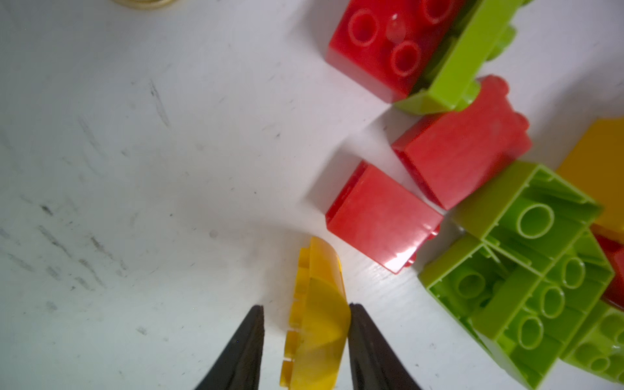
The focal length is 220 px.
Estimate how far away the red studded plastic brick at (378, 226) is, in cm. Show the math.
Real size ~ 3.1 cm
Edge pixels: (362, 252), (404, 188)
Size in the image = sqrt((404 - 362)**2 + (252 - 188)**2) = 77 px
Distance = focal length * real size / size in the image = 220 * 3.1 / 77 = 8.9 cm
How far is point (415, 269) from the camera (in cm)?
11.4
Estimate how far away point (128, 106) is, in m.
0.098
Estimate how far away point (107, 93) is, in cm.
9.7
